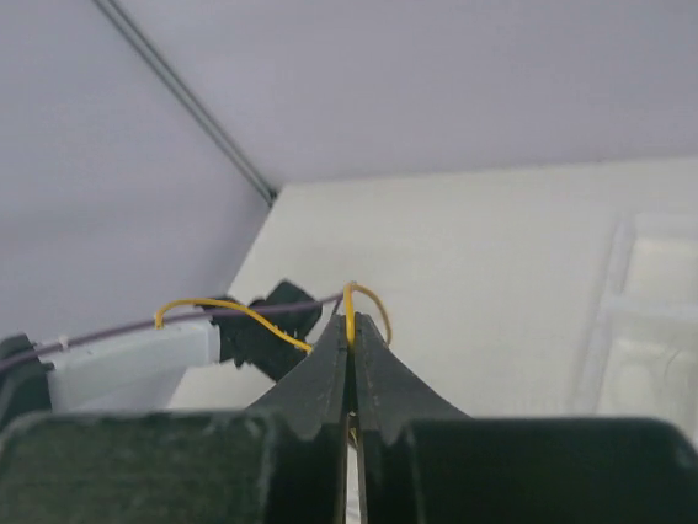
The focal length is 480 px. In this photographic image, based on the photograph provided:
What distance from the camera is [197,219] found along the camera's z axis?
3.541ft

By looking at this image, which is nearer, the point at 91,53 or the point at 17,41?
the point at 17,41

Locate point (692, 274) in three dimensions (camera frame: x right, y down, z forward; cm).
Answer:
(45.0, 1.7, 61.8)

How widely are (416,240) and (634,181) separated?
1.186ft

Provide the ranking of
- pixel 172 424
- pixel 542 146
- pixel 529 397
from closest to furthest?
pixel 172 424 → pixel 529 397 → pixel 542 146

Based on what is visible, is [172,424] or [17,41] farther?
[17,41]

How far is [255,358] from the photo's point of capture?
597mm

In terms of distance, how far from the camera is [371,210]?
0.97 m

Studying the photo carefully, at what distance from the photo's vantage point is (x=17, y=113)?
29.82 inches

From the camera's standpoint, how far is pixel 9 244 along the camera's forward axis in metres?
0.77

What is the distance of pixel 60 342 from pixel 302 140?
0.69 meters

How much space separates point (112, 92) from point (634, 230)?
2.971ft

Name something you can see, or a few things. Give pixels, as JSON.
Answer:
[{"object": "yellow cable", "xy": [276, 331]}]

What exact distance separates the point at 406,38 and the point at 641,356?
0.56 m

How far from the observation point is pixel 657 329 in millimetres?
560

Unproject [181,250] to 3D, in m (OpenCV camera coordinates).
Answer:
(-0.363, -0.027, 1.051)

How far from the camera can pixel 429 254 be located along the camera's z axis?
0.84 meters

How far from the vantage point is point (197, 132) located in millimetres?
1052
